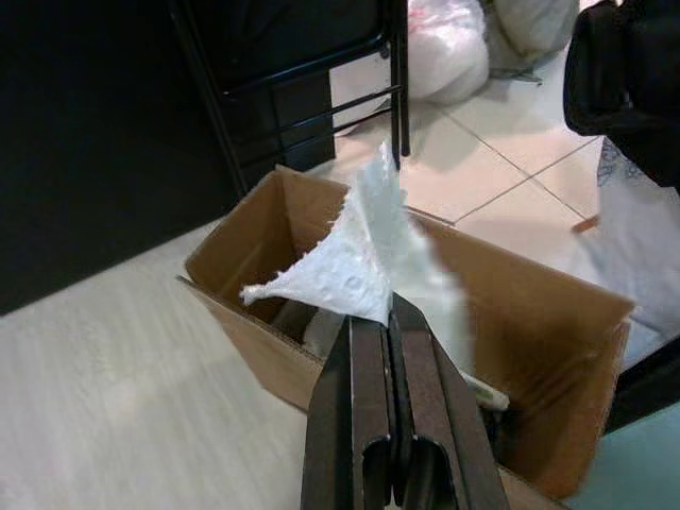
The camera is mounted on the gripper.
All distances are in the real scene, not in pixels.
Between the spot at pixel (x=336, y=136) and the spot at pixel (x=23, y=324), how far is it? 86.4 centimeters.
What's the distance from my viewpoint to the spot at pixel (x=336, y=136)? 120.4 centimeters.
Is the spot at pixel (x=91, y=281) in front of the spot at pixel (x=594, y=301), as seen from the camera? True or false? False.
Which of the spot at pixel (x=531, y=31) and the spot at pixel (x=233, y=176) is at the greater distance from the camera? The spot at pixel (x=531, y=31).
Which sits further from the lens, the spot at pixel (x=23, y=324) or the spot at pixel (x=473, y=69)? The spot at pixel (x=473, y=69).
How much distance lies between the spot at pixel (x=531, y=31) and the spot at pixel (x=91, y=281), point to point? 125.9 centimeters.
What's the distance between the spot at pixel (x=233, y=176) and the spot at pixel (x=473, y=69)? 70.9 centimeters.
